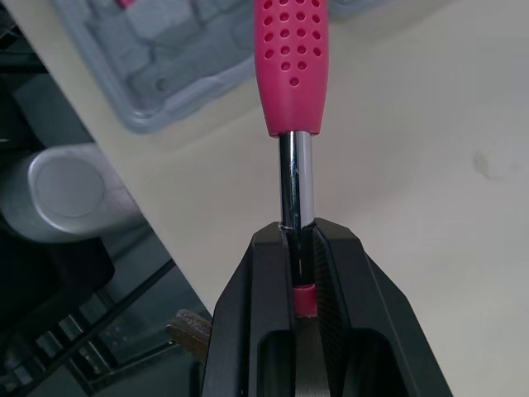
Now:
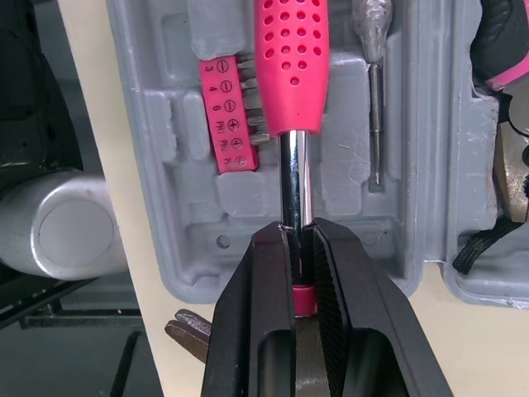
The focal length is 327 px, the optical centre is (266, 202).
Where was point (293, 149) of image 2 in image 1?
moved
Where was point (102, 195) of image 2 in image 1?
[83, 152]
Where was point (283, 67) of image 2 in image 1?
moved
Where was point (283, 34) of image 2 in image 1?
moved
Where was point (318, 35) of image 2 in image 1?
moved
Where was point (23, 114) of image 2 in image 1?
out of view
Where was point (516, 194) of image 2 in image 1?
out of view
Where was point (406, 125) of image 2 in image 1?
out of view
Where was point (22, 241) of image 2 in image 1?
[26, 203]
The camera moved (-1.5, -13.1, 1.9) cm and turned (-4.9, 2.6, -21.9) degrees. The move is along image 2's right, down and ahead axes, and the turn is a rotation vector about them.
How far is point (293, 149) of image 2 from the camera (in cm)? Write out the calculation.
In image 1: it moved, so can't triangulate
Depth ≈ 9.5 cm
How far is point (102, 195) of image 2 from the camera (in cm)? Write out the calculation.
In image 1: (83, 152)
Lens distortion: small
With the camera's turn undone = (83, 152) rotated by (4.9, -2.6, 21.9) degrees = (98, 50)
Shift in y = 50 - 195 = -145 px
Pixels from centre = 50 - 202 = -152 px
Depth = (focal length · move down - pixels from centre · move ahead) / shift = (327 · (-13.1) - (-152) · 1.9) / (-145) = (-4283.7 - (-288.8)) / (-145) = -3994.9 / (-145) = 27.6 cm
